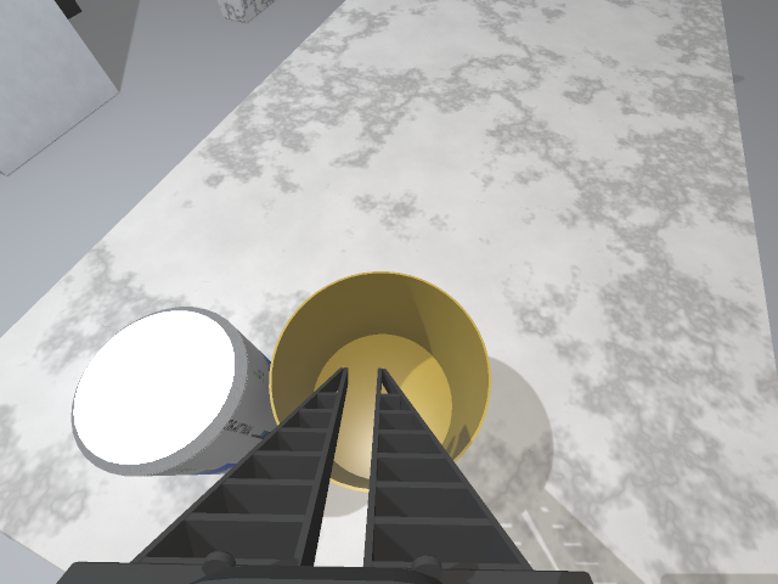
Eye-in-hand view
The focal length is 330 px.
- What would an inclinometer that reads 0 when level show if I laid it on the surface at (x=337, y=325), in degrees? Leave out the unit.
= 89
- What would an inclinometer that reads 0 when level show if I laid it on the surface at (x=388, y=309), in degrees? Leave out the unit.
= 89
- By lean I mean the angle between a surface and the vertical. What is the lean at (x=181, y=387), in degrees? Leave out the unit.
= 90
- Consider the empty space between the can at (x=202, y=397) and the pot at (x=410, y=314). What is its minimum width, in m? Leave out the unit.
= 0.007
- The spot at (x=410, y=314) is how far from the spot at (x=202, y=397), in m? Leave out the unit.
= 0.131
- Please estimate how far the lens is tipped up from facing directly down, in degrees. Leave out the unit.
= 28
